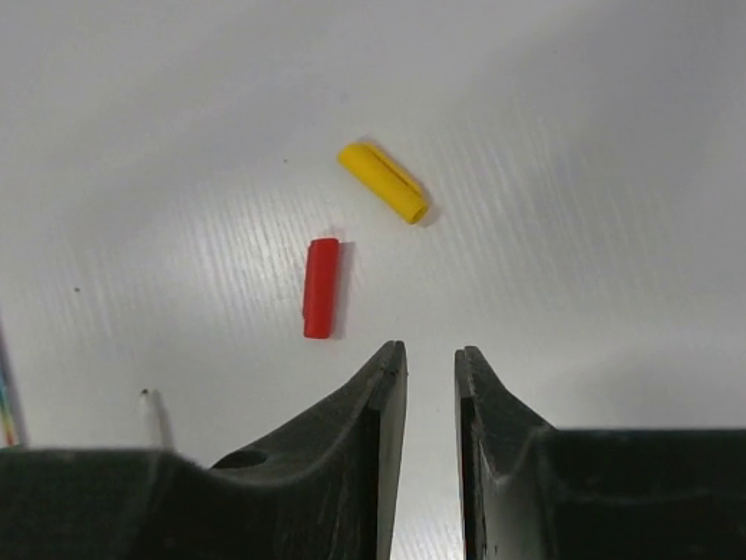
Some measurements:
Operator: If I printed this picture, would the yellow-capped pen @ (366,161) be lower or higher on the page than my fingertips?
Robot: higher
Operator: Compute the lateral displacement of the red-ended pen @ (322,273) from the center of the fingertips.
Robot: 5.1 centimeters left
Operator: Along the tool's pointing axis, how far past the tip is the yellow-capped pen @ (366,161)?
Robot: 10.1 centimeters
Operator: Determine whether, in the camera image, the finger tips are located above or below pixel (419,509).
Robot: above
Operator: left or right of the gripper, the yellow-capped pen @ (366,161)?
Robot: left
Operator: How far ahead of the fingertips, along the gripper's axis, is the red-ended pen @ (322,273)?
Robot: 6.9 centimeters
